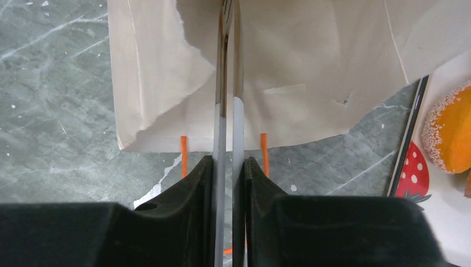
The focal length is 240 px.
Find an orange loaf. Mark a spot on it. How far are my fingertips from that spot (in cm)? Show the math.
Where the fingertips would meet: at (230, 162), depth ≈ 14.9 cm
Orange loaf: at (447, 127), depth ≈ 24.8 cm
Forward = object depth - fingertip depth = 24.8 - 14.9 = 9.9 cm
Right of the fingertips ≈ 22.2 cm
Down from the fingertips ≈ -2.4 cm
Total distance = √(forward² + right² + down²) = √(9.9² + 22.2² + (-2.4)²) = 24.4 cm
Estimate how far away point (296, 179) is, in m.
0.264
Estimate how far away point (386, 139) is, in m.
0.283
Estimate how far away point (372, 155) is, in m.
0.280
